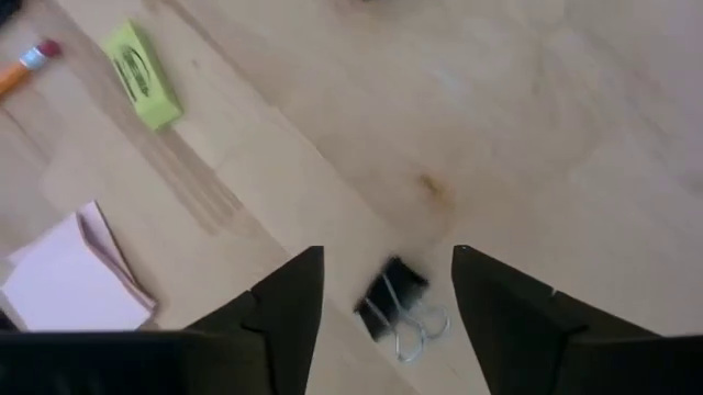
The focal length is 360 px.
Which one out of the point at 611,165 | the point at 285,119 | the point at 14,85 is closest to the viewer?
the point at 611,165

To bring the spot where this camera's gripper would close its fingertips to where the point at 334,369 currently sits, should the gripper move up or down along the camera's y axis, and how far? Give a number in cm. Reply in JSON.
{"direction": "down", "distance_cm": 6.9}

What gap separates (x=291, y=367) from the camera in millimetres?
71

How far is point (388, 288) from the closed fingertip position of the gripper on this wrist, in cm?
5.9

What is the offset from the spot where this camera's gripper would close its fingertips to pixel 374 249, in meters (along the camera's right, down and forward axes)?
(-0.001, 0.005, 0.057)

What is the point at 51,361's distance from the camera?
3.4cm

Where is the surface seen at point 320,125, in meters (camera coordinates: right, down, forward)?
(-0.015, -0.034, 0.162)

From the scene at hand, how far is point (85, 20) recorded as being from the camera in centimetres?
18.2

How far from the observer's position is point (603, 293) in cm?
14.5

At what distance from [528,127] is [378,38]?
0.235 feet

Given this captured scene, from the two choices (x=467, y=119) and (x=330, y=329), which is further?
(x=330, y=329)

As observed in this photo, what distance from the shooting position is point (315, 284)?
0.293ft

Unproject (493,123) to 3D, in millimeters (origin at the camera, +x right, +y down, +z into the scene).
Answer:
(57, -31, 144)

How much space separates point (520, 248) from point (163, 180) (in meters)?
0.179

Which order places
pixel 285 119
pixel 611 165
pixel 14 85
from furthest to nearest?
pixel 14 85 → pixel 285 119 → pixel 611 165

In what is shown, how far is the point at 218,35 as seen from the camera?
16.7 centimetres

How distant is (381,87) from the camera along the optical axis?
0.502 feet

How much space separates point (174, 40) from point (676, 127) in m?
0.217

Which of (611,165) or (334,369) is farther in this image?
(334,369)

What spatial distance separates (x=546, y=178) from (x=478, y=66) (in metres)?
0.053

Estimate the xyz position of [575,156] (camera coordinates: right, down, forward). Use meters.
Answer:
(0.087, -0.017, 0.139)

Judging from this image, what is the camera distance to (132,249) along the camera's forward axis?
0.661ft

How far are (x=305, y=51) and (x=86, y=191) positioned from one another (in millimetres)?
152

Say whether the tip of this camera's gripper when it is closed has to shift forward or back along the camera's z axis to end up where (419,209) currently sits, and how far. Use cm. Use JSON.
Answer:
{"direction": "forward", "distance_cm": 4.9}

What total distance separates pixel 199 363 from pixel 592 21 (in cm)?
16.3

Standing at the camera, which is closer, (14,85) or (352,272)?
(352,272)

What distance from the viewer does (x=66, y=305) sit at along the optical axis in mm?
209
